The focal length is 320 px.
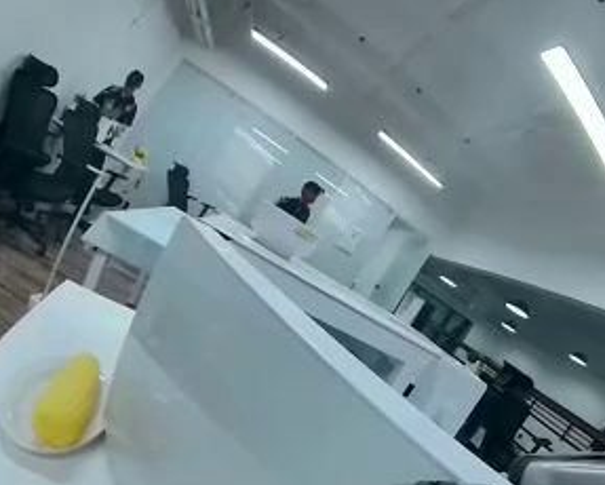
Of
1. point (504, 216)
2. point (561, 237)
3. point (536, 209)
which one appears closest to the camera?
point (561, 237)

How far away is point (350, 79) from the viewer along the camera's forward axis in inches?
207.98

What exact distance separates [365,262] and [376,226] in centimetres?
66.4

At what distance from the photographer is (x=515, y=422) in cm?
148.4

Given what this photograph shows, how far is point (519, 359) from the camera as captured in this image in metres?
4.661

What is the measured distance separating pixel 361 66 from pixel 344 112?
0.808 meters

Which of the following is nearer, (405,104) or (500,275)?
(500,275)

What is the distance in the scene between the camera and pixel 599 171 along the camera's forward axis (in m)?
2.671

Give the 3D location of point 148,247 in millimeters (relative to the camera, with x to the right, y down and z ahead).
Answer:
(-580, 3, 1273)

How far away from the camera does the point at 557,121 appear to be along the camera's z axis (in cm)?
281.3

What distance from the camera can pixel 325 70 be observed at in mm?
5310

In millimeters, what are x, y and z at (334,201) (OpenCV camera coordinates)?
(513, -698, 5597)

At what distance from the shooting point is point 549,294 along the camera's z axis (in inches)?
121.01

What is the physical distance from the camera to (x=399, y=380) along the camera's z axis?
398mm

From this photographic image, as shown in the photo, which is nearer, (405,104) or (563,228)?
(563,228)

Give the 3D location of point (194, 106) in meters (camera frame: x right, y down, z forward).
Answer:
(-1.738, -2.119, 5.306)

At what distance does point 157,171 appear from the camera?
522.1 centimetres

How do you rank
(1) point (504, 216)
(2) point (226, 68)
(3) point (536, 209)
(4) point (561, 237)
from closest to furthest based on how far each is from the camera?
1. (4) point (561, 237)
2. (3) point (536, 209)
3. (1) point (504, 216)
4. (2) point (226, 68)

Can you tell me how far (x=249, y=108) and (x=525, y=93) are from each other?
402.1 centimetres

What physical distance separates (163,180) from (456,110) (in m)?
4.376

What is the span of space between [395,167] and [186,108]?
349.1 cm

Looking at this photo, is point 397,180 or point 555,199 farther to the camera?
point 397,180

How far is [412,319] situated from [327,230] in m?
2.337
